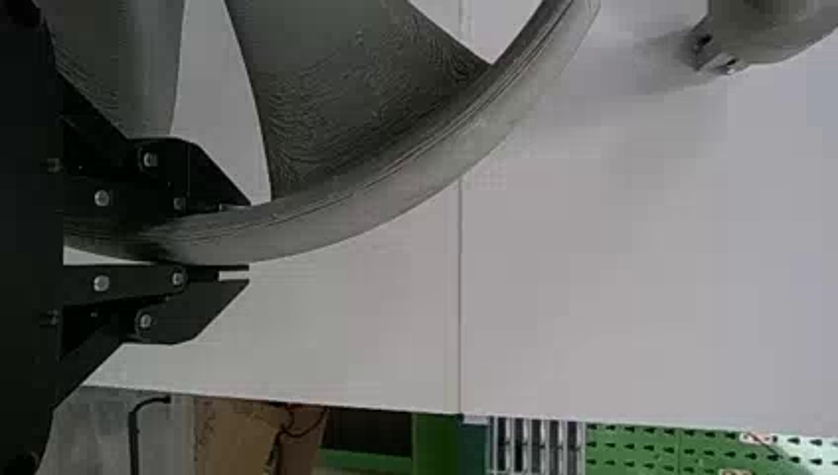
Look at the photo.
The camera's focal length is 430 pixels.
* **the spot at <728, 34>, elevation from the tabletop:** 6.9 cm
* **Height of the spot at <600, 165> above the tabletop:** 0.0 cm
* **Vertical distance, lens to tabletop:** 35.5 cm
